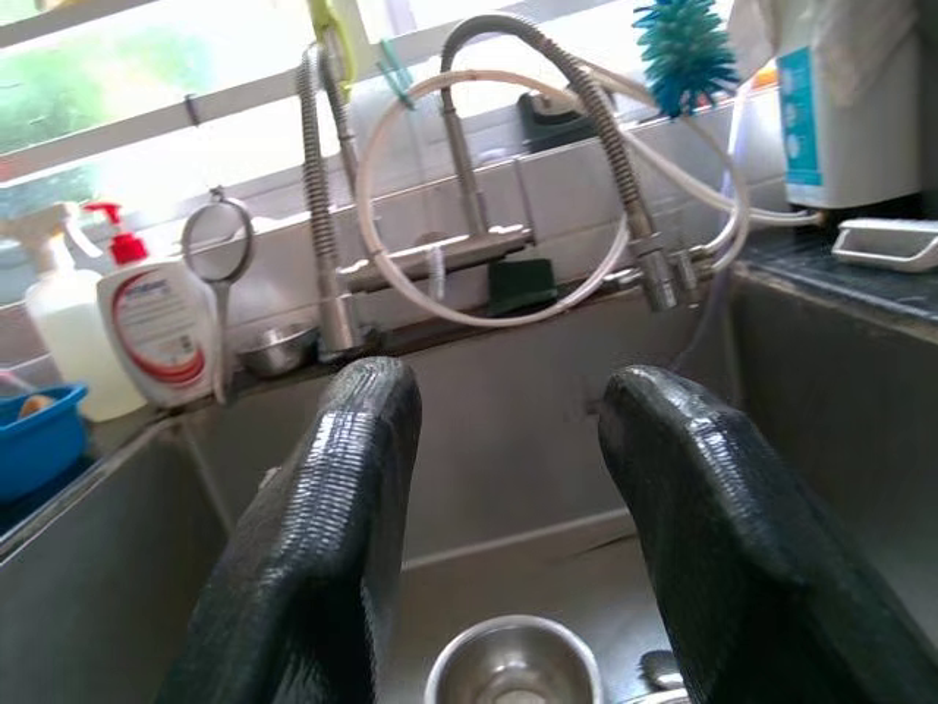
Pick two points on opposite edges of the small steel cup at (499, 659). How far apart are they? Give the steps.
Actual span ~ 11.1 cm
Edges: (437, 659), (595, 659)
Span in the image = 595 - 437 = 158 px
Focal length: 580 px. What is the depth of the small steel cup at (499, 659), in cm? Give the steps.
Depth = focal length * actual span / span in the image = 580 * 11.1 / 158 = 40.7 cm
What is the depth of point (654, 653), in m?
0.415
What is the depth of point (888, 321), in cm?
31.3
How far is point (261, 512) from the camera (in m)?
0.061
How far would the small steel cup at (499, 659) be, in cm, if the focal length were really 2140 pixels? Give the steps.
Depth = focal length * actual span / span in the image = 2140 * 11.1 / 158 = 150.3 cm
